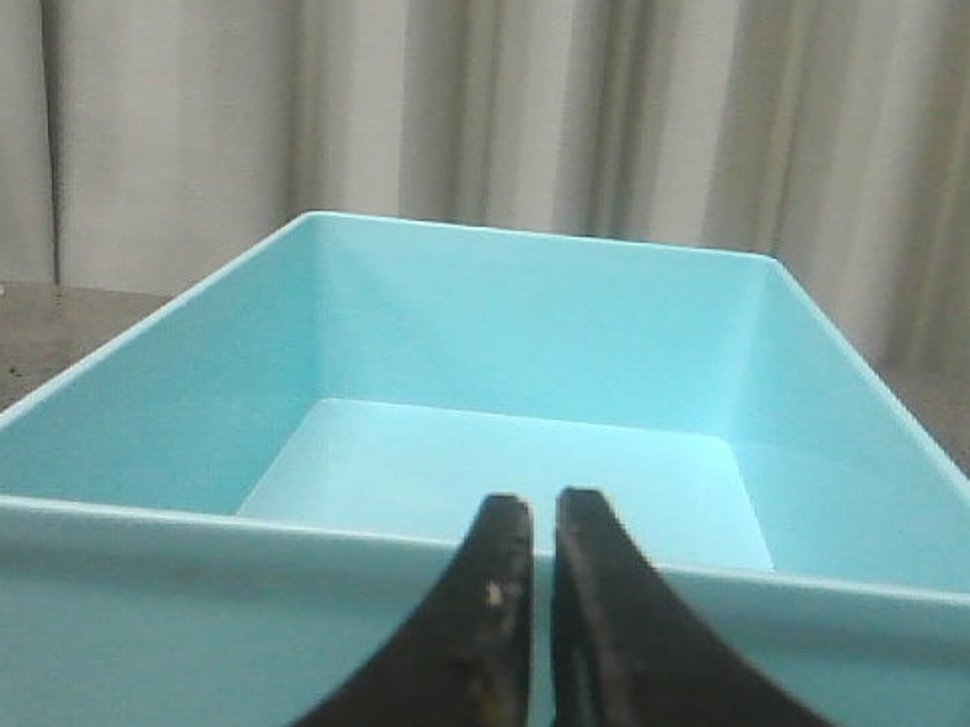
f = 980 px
To be in line with the box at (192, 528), the fingertips should slide 6.9 centimetres to the left.
The axial distance from the jaws to the box is 7.7 centimetres.
